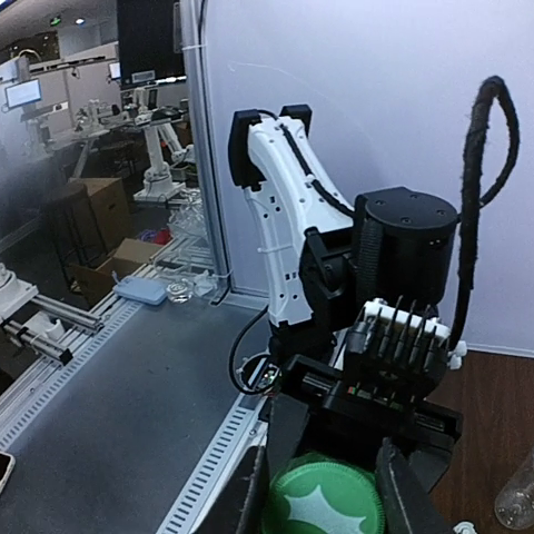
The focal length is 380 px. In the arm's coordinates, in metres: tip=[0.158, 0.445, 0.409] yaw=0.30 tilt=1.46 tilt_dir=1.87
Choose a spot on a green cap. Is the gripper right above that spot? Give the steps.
Green cap: at (322, 497)
Going straight down, the gripper lands: below the image
Gap right in the image ~ 0.001 m
Gap up in the image ~ -0.012 m, ignoring height (the point only appears above the landing spot because of the viewpoint)
Image right, in the arm's axes = (cos(yaw), sin(yaw)) = (cos(0.30), sin(0.30)) = (0.955, 0.296)
Image up, in the arm's axes = (-sin(yaw), cos(yaw)) = (-0.296, 0.955)
Move = gap right * image right + gap up * image up = 0.001 * (0.955, 0.296) + (-0.012) * (-0.296, 0.955) = (0.005, -0.011) m
New position = tip + move = (0.158, 0.445) + (0.005, -0.011) = (0.163, 0.434) m
Distance to move = sqrt(0.005**2 + (-0.011)**2) = 0.012 m
Lined up (within 0.02 m)? 0.012 < 0.02, so yes
